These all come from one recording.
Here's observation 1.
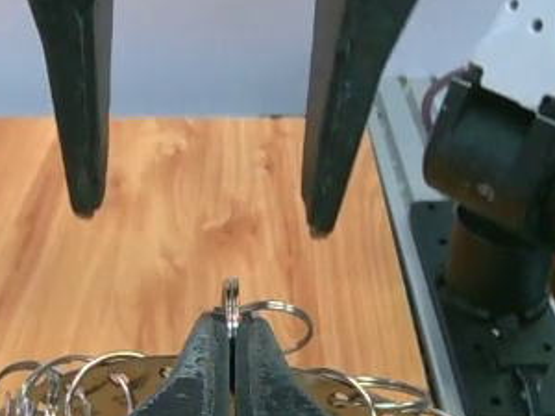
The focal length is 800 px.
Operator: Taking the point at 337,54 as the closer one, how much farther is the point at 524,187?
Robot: 25.2 centimetres
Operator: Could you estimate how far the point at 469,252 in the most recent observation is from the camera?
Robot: 47.6 centimetres
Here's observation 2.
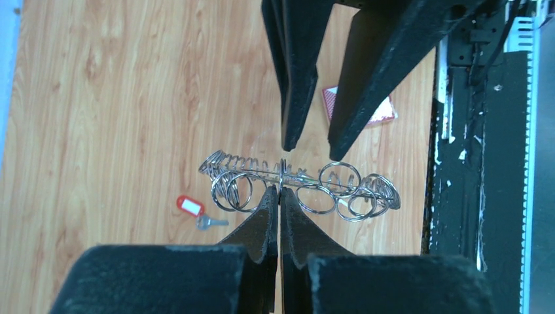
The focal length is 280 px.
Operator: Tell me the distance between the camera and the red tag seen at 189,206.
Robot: 44.1 centimetres
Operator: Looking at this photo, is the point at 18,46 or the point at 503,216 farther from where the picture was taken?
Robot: the point at 18,46
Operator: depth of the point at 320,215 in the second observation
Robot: 41.9 centimetres
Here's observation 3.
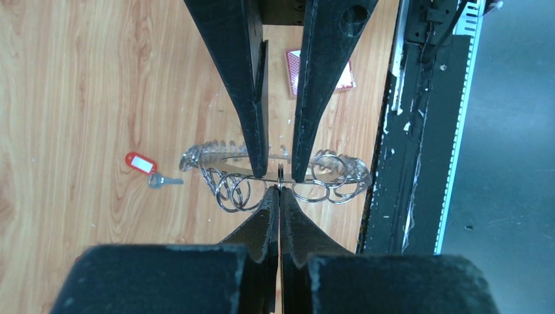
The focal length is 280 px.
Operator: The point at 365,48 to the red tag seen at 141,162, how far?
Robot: 37.6 centimetres
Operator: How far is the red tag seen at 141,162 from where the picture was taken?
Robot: 41.7 centimetres
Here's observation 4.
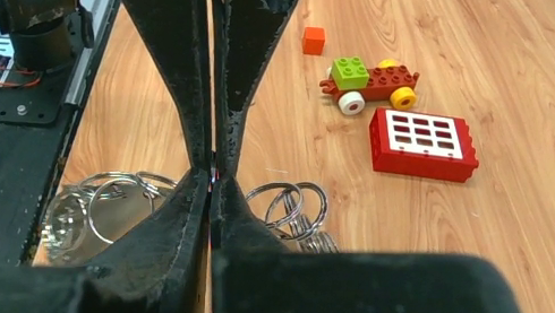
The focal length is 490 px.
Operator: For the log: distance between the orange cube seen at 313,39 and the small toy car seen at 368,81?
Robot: 10.1 centimetres
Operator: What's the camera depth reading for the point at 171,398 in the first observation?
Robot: 10.2 centimetres
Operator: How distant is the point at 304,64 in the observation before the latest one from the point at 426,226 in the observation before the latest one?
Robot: 44.5 centimetres
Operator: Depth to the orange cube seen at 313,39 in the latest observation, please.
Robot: 61.3 centimetres
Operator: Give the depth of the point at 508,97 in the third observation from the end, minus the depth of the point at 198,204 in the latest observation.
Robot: 27.5 centimetres
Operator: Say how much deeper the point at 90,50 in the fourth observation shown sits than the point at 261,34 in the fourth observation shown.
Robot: 46.8 centimetres
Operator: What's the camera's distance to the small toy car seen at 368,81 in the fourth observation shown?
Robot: 55.9 centimetres
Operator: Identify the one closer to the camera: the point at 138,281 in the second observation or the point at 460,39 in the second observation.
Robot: the point at 138,281 in the second observation
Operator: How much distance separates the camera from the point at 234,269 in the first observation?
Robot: 53.1 centimetres
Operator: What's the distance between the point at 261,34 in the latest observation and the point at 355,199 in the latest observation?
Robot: 40.3 centimetres
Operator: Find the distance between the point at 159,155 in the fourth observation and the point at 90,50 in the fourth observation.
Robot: 18.8 centimetres
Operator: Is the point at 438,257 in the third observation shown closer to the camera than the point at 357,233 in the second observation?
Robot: yes
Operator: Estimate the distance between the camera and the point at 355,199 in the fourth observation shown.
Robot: 49.5 centimetres
